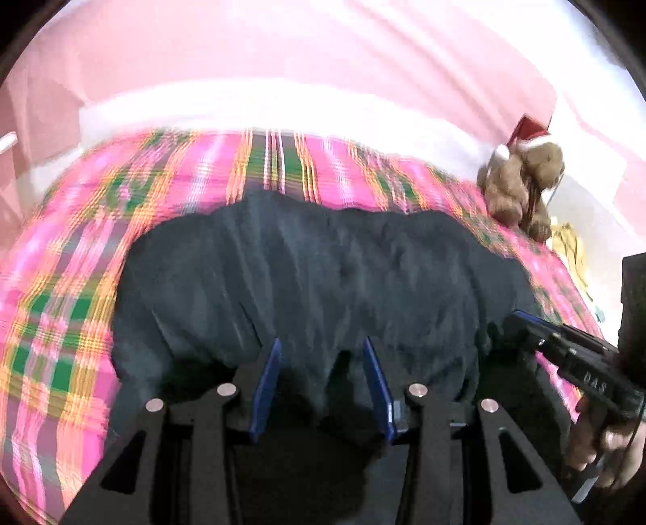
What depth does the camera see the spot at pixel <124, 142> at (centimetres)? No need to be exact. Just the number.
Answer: 40
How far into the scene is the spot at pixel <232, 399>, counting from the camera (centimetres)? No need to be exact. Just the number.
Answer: 7
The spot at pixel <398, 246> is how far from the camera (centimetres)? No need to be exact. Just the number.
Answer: 19
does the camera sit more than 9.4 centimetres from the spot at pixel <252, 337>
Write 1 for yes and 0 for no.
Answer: 1
